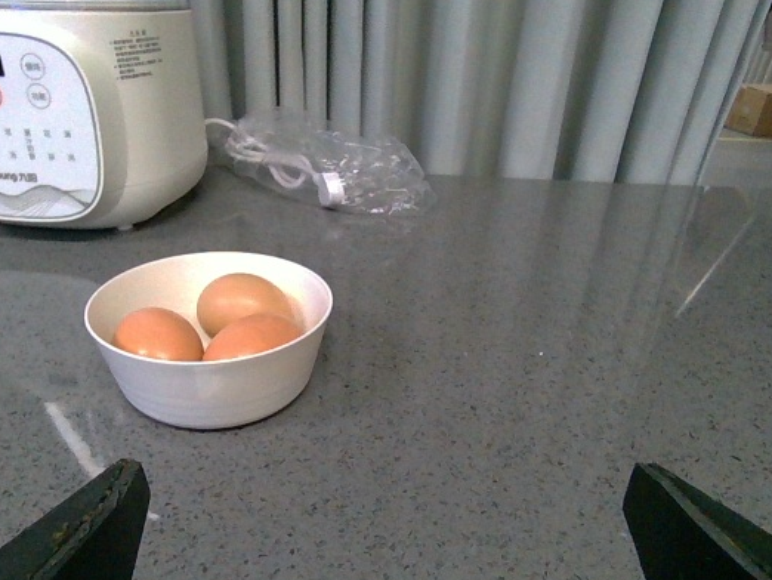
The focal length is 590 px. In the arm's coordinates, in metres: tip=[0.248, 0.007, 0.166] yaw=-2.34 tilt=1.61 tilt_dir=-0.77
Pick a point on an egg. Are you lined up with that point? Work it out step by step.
Egg: at (154, 332)
Going straight down, the gripper lands: below the image
Error right in the image ≈ -0.089 m
Error up in the image ≈ 0.162 m
Image right, in the arm's axes = (cos(yaw), sin(yaw)) = (cos(-2.34), sin(-2.34)) = (-0.696, -0.718)
Image up, in the arm's axes = (-sin(yaw), cos(yaw)) = (0.718, -0.696)
Move = error right × image right + error up × image up = -0.089 × (-0.696, -0.718) + 0.162 × (0.718, -0.696) = (0.178, -0.049) m
Goal = tip + move = (0.248, 0.007) + (0.178, -0.049) = (0.426, -0.042) m
Distance to move = √(0.178² + (-0.049)²) = 0.185 m
Lined up (within 0.02 m)? 0.185 ≥ 0.02, so no
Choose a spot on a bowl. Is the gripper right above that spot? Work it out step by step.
Bowl: at (235, 391)
Going straight down, the gripper lands: below the image
Error right in the image ≈ -0.049 m
Error up in the image ≈ 0.137 m
Image right, in the arm's axes = (cos(yaw), sin(yaw)) = (cos(-2.34), sin(-2.34)) = (-0.696, -0.718)
Image up, in the arm's axes = (-sin(yaw), cos(yaw)) = (0.718, -0.696)
Move = error right × image right + error up × image up = -0.049 × (-0.696, -0.718) + 0.137 × (0.718, -0.696) = (0.132, -0.060) m
Goal = tip + move = (0.248, 0.007) + (0.132, -0.060) = (0.380, -0.053) m
Distance to move = √(0.132² + (-0.060)²) = 0.145 m
Lined up (within 0.02 m)? 0.145 ≥ 0.02, so no
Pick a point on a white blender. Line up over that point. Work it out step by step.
White blender: at (52, 95)
Going straight down, the gripper lands: below the image
Error right in the image ≈ -0.200 m
Error up in the image ≈ 0.362 m
Image right, in the arm's axes = (cos(yaw), sin(yaw)) = (cos(-2.34), sin(-2.34)) = (-0.696, -0.718)
Image up, in the arm's axes = (-sin(yaw), cos(yaw)) = (0.718, -0.696)
Move = error right × image right + error up × image up = -0.200 × (-0.696, -0.718) + 0.362 × (0.718, -0.696) = (0.399, -0.108) m
Goal = tip + move = (0.248, 0.007) + (0.399, -0.108) = (0.647, -0.101) m
Distance to move = √(0.399² + (-0.108)²) = 0.413 m
Lined up before the move (within 0.02 m)? 0.413 ≥ 0.02, so no
